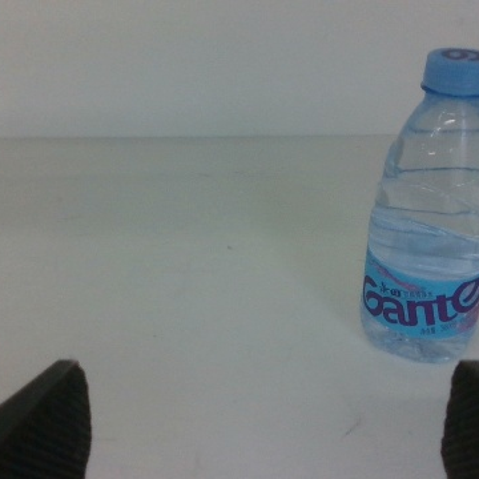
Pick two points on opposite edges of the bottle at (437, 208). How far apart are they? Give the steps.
Real size ≈ 16.6 cm
Endpoints: (410, 358), (466, 49)
Apparent size = √((466 − 410)² + (358 − 49)²) = 314 px
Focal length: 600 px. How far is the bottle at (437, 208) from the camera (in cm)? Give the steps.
Distance = focal length × real size / apparent size = 600 × 16.6 / 314 = 31.7 cm
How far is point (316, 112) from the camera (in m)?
0.629
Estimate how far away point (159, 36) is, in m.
0.589
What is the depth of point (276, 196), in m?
0.519
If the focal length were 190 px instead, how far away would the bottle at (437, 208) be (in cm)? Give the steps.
Distance = focal length × real size / apparent size = 190 × 16.6 / 314 = 10.0 cm
